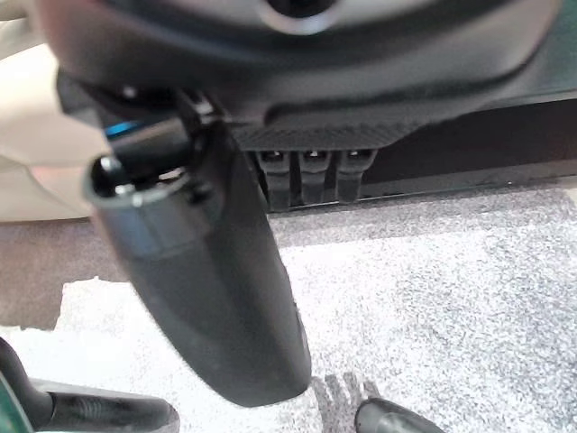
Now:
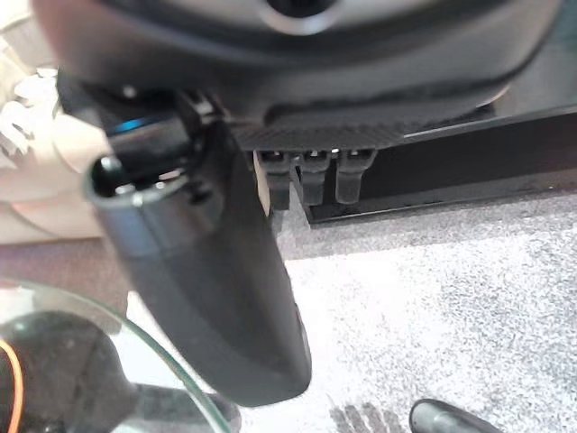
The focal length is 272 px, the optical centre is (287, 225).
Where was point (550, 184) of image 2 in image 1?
[509, 179]
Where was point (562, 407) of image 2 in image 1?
[507, 407]
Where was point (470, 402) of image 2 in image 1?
[416, 402]
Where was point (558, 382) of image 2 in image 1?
[505, 381]
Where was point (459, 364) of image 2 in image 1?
[408, 363]
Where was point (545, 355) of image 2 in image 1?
[494, 354]
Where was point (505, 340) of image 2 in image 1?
[455, 338]
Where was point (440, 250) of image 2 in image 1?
[398, 243]
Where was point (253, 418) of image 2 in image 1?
[193, 421]
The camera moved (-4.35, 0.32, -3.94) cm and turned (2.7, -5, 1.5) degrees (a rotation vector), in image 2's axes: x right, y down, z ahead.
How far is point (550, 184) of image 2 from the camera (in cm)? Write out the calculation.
Same point in image 1: (509, 179)
Lens distortion: small
With the camera's turn undone = (509, 179) rotated by (-2.7, 5, -1.5) degrees = (548, 182)
Disparity in x = 548 - 550 = -2 px, too small to triangulate
Estimated depth ~ 48.8 cm
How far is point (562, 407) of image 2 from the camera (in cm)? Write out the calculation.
Same point in image 1: (507, 407)
Lens distortion: too large to triangulate
Estimated depth ~ 35.5 cm
